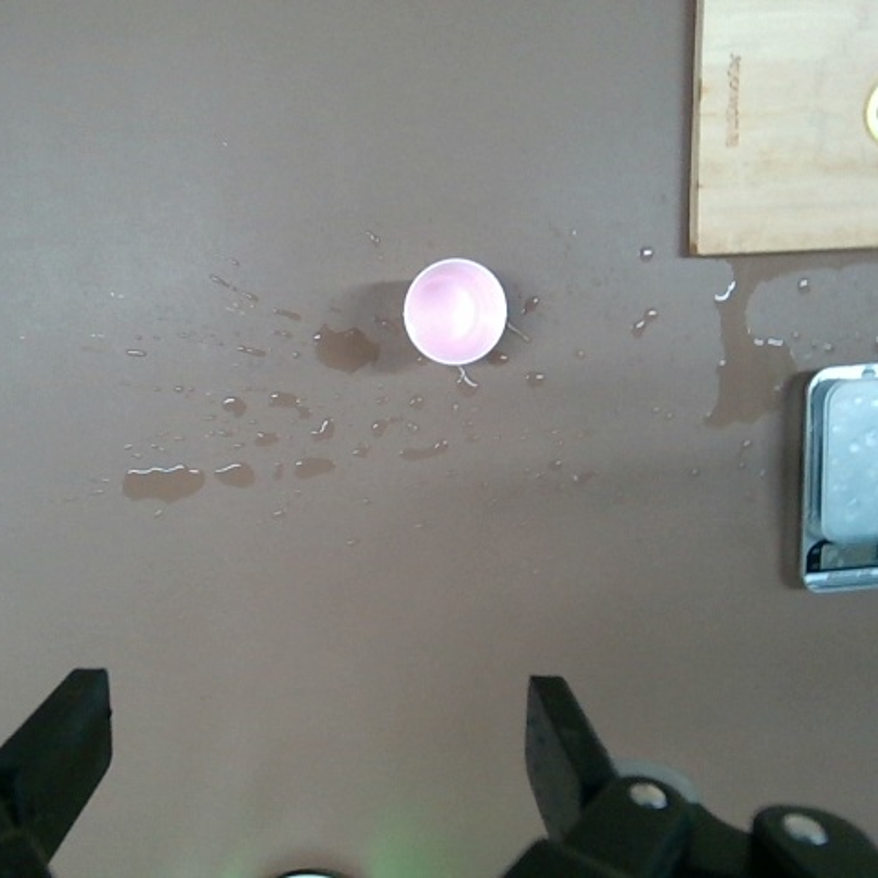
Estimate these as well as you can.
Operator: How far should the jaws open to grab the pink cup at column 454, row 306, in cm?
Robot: 8.1 centimeters
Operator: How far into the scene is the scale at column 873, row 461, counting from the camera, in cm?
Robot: 60.2 centimeters
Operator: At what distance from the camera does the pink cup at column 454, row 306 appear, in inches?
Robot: 22.9 inches
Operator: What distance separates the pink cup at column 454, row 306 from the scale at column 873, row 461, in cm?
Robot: 38.5 centimeters
